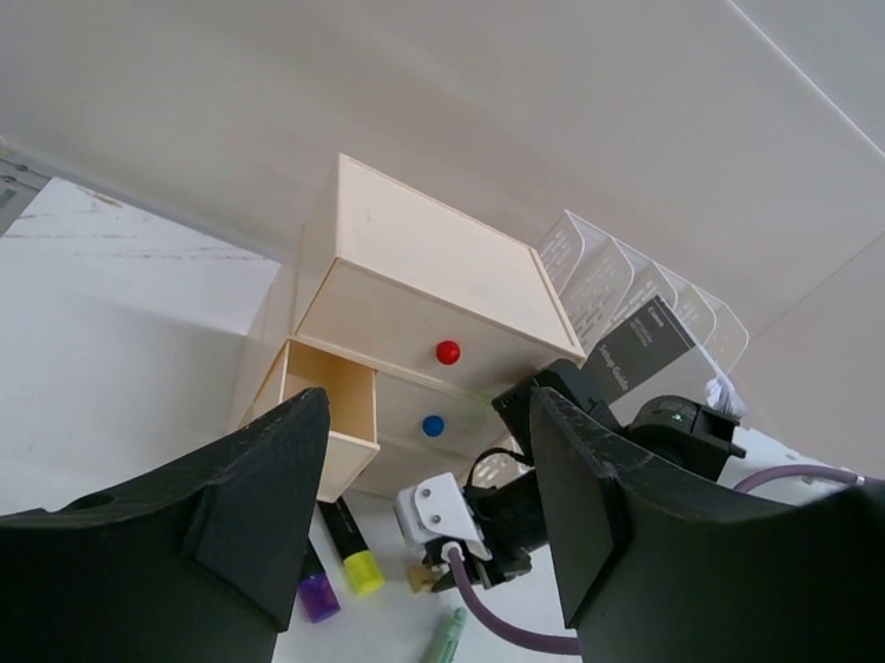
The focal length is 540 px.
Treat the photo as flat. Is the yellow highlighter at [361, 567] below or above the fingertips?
below
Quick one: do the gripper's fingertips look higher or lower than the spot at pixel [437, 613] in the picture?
higher
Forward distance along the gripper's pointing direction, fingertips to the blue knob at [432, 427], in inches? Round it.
6 inches
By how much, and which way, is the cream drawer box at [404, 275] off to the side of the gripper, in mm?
23 millimeters left
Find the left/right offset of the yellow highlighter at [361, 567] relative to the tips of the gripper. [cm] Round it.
7 centimeters left
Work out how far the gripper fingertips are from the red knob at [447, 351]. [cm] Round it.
27 centimeters
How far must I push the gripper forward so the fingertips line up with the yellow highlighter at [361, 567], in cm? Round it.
6 centimeters
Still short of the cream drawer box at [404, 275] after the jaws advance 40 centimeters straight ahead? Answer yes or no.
no
